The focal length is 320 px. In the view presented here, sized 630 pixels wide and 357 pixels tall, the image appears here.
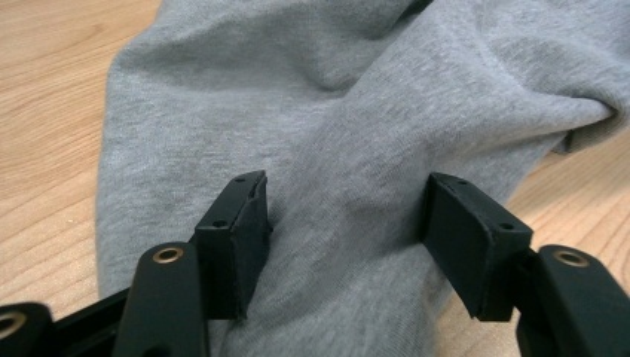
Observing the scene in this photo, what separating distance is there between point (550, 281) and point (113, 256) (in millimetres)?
102

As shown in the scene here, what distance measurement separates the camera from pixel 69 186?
0.121 m

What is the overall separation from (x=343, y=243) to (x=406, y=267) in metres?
0.019

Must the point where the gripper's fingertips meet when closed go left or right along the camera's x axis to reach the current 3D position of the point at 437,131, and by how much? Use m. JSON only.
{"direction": "right", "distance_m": 0.024}

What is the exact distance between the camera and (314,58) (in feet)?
0.431

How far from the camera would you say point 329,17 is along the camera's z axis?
0.137 meters

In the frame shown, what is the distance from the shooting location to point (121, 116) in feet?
0.378

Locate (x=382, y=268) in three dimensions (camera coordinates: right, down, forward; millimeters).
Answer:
(18, 24, 88)

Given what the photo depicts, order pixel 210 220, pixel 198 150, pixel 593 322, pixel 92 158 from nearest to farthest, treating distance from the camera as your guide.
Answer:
pixel 593 322, pixel 210 220, pixel 198 150, pixel 92 158

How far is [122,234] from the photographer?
0.091 m

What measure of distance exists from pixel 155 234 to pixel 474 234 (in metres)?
0.083

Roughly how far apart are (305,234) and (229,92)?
0.071 meters

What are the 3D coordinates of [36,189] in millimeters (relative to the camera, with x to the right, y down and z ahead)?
(-105, 4, 120)

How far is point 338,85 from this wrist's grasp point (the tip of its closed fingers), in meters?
0.049

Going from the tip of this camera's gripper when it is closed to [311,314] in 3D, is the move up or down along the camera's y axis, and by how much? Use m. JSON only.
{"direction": "down", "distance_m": 0.027}

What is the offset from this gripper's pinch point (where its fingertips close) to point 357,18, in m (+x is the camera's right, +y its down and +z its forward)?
(0.009, -0.076, 0.025)

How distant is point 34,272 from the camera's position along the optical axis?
0.104 meters

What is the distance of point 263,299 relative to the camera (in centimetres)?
8.1

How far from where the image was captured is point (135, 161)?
10.2 centimetres

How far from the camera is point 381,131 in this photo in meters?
0.092

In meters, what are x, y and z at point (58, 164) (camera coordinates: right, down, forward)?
(-0.101, -0.006, 0.126)

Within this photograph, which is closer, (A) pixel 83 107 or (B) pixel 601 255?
(B) pixel 601 255

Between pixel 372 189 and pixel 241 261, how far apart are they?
0.038m

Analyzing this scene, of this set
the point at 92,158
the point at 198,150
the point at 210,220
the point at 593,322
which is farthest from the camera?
the point at 92,158

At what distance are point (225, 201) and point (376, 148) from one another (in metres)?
0.043

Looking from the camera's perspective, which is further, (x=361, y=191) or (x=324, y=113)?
(x=324, y=113)

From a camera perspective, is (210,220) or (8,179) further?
(8,179)
